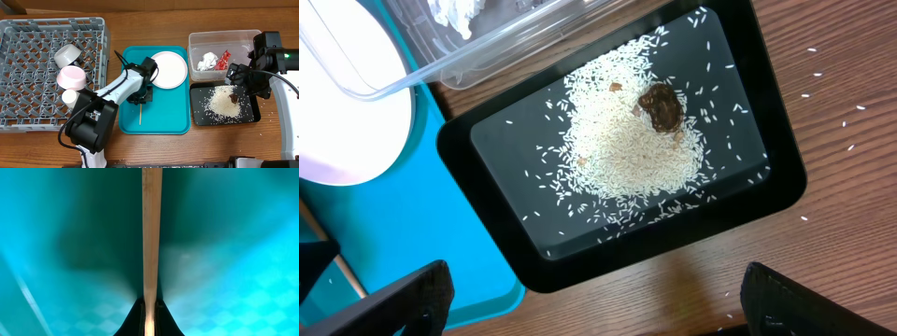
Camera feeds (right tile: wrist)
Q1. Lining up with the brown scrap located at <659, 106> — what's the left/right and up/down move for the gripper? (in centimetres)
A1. Right by 5.3 cm, then up by 1.1 cm.

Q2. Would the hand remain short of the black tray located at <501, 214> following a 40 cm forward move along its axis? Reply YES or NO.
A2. NO.

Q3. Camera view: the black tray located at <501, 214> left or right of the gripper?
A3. Left.

